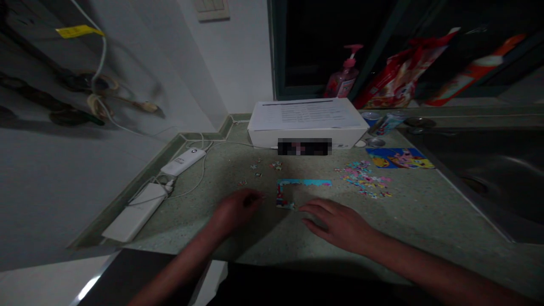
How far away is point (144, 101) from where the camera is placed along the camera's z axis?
0.405m

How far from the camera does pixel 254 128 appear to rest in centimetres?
41.1

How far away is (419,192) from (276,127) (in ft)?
1.439

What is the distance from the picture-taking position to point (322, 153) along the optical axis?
1.376 ft

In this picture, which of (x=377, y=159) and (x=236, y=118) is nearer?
(x=377, y=159)

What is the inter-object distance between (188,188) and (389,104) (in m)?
0.800

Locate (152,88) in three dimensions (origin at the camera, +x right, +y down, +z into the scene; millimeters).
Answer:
(-317, -236, 368)

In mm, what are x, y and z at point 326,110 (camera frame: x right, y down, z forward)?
(204, -182, 433)

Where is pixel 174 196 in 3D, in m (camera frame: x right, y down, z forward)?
(-0.275, 0.176, 0.399)

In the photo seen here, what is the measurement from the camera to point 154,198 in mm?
367

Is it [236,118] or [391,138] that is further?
[236,118]

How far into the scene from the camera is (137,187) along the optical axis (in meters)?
0.405

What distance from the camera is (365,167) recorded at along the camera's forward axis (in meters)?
0.400

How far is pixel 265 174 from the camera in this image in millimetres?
417

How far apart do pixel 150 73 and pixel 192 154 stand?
31.5 centimetres

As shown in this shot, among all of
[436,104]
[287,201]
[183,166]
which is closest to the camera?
[287,201]

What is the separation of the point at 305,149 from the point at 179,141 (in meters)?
0.500

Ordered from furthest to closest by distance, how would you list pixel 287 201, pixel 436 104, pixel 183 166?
pixel 436 104
pixel 183 166
pixel 287 201

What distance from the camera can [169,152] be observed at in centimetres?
50.1

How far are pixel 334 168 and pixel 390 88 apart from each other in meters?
0.421

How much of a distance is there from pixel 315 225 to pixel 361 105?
0.612 meters

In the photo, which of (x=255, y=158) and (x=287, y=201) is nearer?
(x=287, y=201)

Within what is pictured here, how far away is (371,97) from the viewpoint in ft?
1.658
